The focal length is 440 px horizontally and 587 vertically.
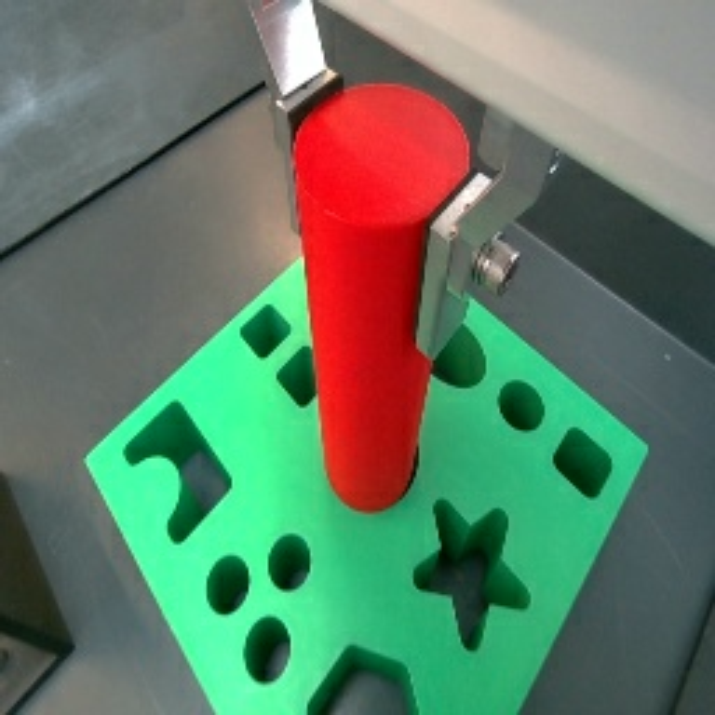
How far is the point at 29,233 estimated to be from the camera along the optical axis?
0.405m

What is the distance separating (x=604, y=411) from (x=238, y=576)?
8.66 inches

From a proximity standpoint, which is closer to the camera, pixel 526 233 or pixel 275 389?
pixel 275 389

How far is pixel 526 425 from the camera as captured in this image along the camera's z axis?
0.275m

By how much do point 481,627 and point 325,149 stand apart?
0.595ft

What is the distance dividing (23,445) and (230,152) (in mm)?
280

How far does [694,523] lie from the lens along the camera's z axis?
0.886 feet

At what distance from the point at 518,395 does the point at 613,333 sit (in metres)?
0.126

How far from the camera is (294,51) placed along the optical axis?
4.95 inches

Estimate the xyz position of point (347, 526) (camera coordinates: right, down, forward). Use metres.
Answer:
(-0.001, 0.066, 0.227)

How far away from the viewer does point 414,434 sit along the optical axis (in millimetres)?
194

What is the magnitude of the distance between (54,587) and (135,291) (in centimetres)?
18.5

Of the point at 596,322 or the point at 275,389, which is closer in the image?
the point at 275,389

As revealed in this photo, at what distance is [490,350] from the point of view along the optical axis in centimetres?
27.3

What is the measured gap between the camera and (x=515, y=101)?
0.242ft

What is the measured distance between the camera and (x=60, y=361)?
13.53 inches

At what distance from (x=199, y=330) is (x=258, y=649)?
0.198m

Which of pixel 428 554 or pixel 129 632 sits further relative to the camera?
pixel 129 632

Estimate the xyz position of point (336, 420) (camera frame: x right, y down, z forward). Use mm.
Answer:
(-5, 19, 177)

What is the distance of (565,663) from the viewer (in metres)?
0.238

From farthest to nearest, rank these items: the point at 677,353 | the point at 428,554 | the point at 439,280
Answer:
the point at 677,353 → the point at 428,554 → the point at 439,280

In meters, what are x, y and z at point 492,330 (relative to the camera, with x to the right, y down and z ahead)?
(0.092, -0.013, 0.280)

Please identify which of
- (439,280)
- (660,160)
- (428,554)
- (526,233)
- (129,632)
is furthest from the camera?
(526,233)
